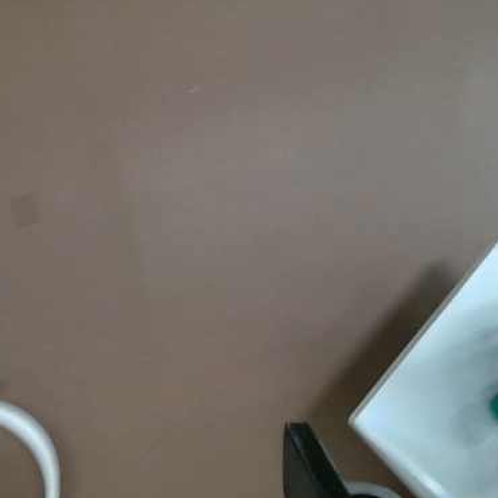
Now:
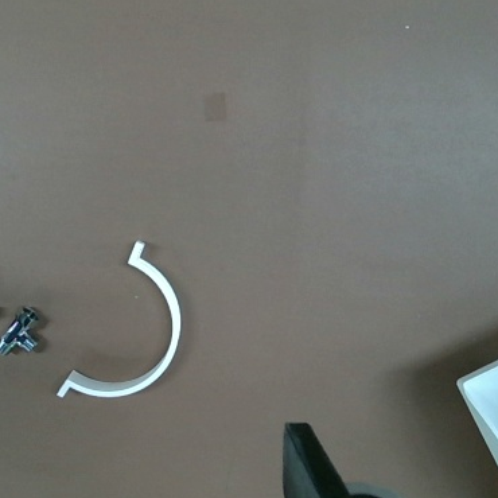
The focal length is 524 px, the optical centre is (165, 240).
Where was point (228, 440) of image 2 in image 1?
out of view
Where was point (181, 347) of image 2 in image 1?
[63, 488]
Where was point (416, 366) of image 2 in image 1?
[306, 414]
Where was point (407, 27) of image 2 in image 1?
[193, 90]
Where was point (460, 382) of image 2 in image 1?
[353, 418]
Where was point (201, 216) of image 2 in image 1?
[42, 331]
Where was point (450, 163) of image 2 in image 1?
[271, 207]
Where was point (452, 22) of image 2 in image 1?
[231, 78]
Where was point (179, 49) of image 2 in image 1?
out of view
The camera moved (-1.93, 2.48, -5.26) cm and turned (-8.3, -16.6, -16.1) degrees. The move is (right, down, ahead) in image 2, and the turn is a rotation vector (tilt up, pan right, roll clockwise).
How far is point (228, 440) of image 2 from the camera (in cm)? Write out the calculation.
Same point in image 1: out of view, so can't triangulate
Estimated depth ≈ 58.6 cm
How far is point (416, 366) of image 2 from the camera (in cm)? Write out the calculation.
Same point in image 1: (306, 414)
Lens distortion: small
Without the rotation = (306, 414) rotated by (8.3, 16.6, 16.1) degrees = (425, 404)
Shift in y = 404 − 366 = 38 px
Pixels from centre = 404 − 240 = 164 px
Depth = (focal length × move down − pixels from centre × move ahead) / shift = (524 × 2.48 − 164 × (-5.26)) / 38 = (1299.52 − (-862.64)) / 38 = 2162.16 / 38 = 56.9 cm
